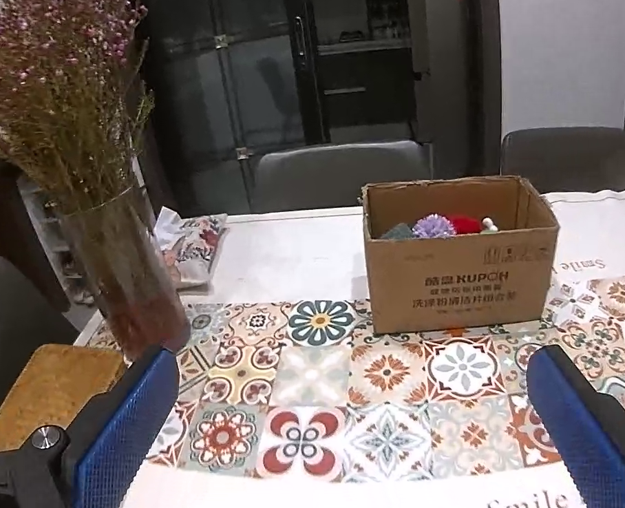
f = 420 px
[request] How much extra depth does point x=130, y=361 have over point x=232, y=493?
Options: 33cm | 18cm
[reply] 18cm
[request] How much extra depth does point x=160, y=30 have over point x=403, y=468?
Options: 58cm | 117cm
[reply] 117cm
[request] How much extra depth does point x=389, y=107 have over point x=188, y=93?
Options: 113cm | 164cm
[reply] 164cm
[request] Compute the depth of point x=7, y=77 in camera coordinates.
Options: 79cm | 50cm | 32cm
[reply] 32cm
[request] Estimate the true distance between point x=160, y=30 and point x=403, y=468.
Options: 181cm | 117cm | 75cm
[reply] 181cm
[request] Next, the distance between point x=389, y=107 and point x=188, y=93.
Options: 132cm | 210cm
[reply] 210cm
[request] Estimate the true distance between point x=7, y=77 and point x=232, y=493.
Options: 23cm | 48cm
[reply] 48cm
